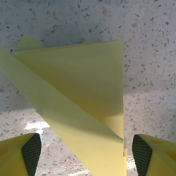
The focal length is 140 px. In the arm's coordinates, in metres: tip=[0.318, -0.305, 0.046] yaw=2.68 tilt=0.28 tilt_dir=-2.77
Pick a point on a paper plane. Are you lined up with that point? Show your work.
Paper plane: pixel (77, 95)
Where the gripper would land: (79, 116)
Offset right in the picture ≈ -0.002 m
Offset up in the picture ≈ 0.021 m
Picture right, in the arm's axes = (cos(yaw), sin(yaw)) = (cos(2.68), sin(2.68)) = (-0.895, 0.445)
Picture up, in the arm's axes = (-sin(yaw), cos(yaw)) = (-0.445, -0.895)
Move = offset right × picture right + offset up × picture up = -0.002 × (-0.895, 0.445) + 0.021 × (-0.445, -0.895) = (-0.008, -0.020) m
Target = tip + move = (0.318, -0.305) + (-0.008, -0.020) = (0.310, -0.325) m
Distance to move = √((-0.008)² + (-0.020)²) = 0.022 m
Lined up (within 0.02 m)? 0.022 ≥ 0.02, so no
